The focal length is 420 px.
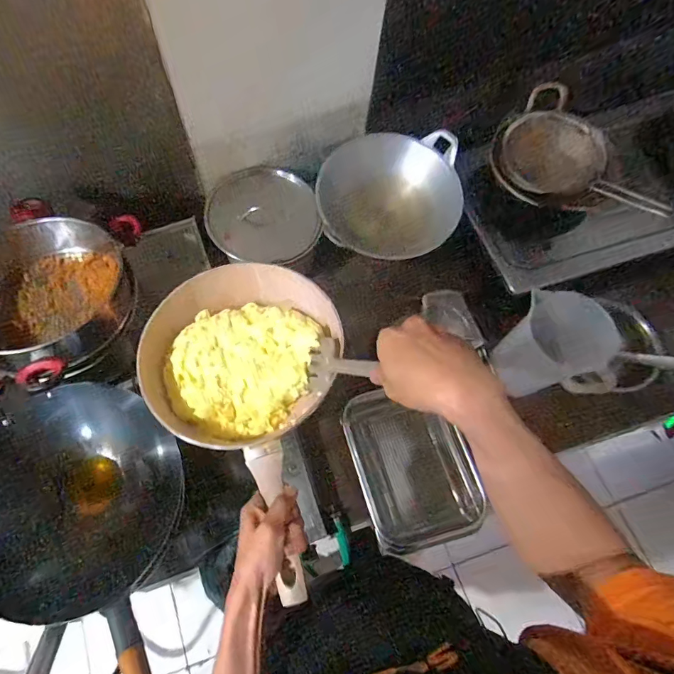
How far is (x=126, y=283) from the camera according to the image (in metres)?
0.797

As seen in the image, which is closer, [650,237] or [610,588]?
[610,588]

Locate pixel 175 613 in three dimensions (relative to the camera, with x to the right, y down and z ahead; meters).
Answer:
(-0.536, 0.913, 1.243)

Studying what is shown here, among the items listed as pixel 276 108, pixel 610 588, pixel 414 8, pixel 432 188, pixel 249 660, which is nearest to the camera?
pixel 610 588

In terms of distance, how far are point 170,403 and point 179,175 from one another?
71.3 centimetres

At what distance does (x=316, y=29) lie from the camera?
0.829 m

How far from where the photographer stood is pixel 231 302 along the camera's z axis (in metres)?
0.706

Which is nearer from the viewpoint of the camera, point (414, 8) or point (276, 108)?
point (414, 8)

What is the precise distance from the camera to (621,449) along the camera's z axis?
4.819ft

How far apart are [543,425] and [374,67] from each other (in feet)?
2.646

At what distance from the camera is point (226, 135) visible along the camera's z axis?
923 millimetres

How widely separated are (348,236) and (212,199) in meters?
0.326

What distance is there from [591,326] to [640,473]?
3.470 feet

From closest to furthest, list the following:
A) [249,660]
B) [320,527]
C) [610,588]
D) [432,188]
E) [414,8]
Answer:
[610,588]
[249,660]
[320,527]
[414,8]
[432,188]

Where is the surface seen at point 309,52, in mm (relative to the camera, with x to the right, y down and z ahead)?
(-63, -538, 860)

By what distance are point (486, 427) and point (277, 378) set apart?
341mm

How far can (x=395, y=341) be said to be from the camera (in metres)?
0.407

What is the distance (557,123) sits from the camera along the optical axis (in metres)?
0.942

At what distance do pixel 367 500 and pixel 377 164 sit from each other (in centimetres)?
75.5

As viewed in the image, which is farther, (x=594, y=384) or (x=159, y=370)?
(x=594, y=384)

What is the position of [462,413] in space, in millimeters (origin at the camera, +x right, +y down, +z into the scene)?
(100, 66, 357)

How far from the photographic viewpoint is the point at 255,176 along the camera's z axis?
0.896 meters

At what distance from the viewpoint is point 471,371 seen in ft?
1.221
